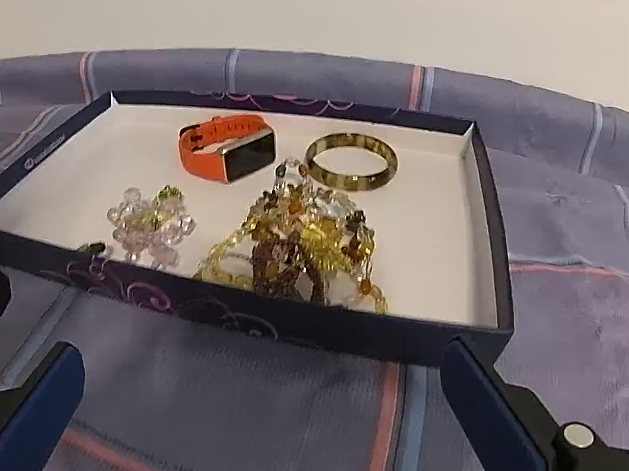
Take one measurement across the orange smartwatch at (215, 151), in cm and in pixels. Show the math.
Actual size ≈ 6.3 cm
Endpoints: (182, 163), (274, 132)
Size in pixels = √((274 − 182)² + (163 − 132)²) = 97 px
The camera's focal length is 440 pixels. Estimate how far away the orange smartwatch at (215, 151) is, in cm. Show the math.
Depth = focal length × actual size / size in pixels = 440 × 6.3 / 97 = 28.6 cm
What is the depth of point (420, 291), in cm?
20.3
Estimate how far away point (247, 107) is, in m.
0.326
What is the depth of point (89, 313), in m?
0.203
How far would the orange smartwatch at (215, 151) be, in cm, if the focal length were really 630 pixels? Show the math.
Depth = focal length × actual size / size in pixels = 630 × 6.3 / 97 = 40.9 cm
